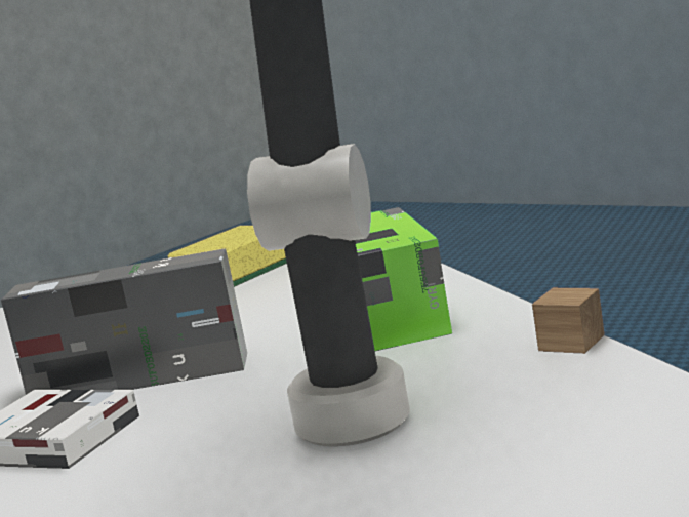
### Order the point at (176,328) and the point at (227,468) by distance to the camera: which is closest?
the point at (227,468)

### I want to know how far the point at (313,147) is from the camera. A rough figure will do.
68 cm

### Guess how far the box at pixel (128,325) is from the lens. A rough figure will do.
87 cm

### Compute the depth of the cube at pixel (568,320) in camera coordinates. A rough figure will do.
79 cm

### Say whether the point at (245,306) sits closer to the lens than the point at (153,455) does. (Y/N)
N

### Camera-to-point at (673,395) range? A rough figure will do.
69 cm

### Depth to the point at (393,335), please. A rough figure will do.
87 cm

